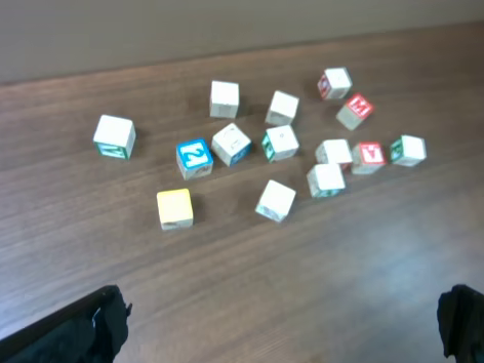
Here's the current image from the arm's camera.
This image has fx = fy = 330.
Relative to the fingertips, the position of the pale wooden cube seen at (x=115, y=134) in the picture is higher.
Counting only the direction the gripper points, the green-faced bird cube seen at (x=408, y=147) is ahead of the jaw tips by 33 centimeters.
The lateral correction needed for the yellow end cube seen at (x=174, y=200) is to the left.
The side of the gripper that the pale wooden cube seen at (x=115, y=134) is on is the left.
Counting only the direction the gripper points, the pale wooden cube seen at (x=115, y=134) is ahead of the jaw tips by 24 centimeters.
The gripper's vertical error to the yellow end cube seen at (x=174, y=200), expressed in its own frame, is 8 centimeters down.
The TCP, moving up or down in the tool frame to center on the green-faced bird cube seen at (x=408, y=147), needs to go 7 centimeters down.
